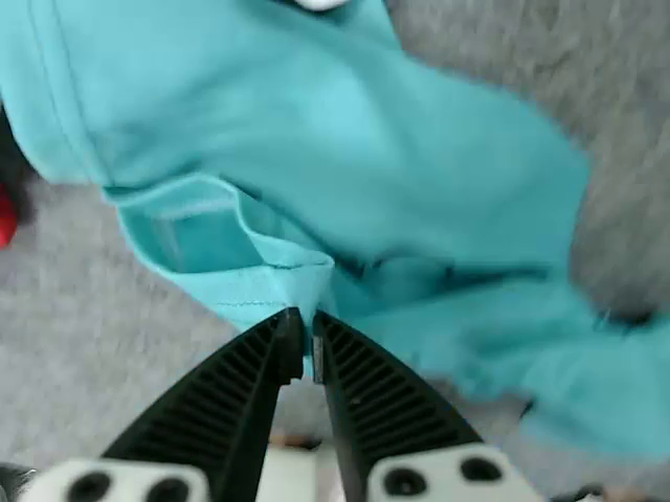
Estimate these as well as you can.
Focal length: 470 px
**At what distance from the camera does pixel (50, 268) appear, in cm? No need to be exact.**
22 cm

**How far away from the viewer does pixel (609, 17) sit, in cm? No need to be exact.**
17 cm

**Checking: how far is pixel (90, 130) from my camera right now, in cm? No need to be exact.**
16 cm

